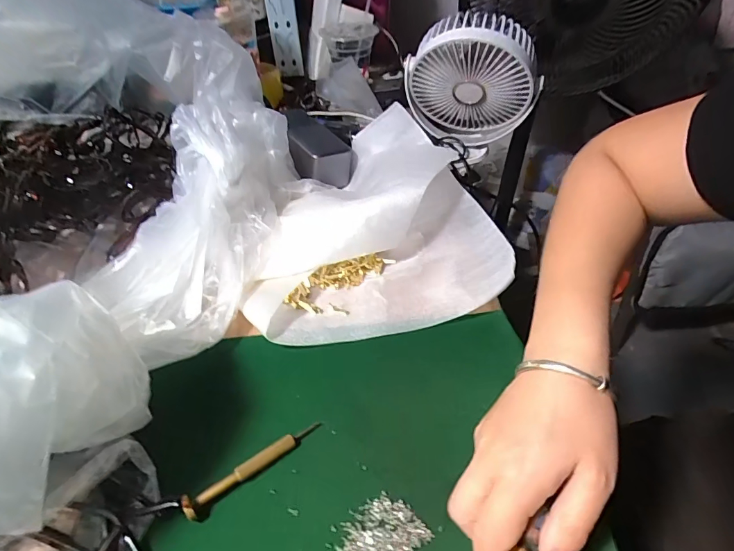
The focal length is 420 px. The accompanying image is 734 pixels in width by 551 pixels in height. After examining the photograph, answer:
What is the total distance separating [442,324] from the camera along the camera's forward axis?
14.02 inches

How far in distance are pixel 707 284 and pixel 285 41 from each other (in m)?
1.103

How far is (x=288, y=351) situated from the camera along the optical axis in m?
0.341

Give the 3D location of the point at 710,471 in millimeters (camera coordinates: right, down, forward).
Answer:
(261, 149, 320)

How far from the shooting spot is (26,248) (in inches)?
16.86

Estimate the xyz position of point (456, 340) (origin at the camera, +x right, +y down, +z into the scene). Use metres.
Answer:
(0.074, 0.054, 0.348)

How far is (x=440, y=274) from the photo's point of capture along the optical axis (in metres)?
0.389

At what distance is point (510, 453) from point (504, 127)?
454 millimetres

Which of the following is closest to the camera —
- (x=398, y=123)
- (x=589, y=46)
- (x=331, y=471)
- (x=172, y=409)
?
(x=331, y=471)

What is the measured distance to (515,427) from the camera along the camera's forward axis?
0.738 ft

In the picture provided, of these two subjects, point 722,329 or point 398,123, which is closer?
point 398,123

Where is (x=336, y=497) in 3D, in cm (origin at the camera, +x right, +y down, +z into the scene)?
(-1.9, 13.9, 26.4)

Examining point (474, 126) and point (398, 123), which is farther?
point (474, 126)

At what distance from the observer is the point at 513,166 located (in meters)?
1.186

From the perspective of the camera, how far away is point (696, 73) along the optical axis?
3.946 ft

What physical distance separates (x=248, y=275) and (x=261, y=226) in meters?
0.052

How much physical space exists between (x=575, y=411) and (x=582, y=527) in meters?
0.053

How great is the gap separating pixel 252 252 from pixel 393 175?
153mm

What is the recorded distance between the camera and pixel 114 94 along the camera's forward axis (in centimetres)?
51.7

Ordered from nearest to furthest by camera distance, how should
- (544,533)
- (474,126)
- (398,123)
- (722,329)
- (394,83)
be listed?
(544,533) → (398,123) → (474,126) → (394,83) → (722,329)

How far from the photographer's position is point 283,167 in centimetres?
46.3

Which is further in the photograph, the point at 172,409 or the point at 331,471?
the point at 172,409

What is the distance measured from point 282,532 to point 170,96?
506 mm
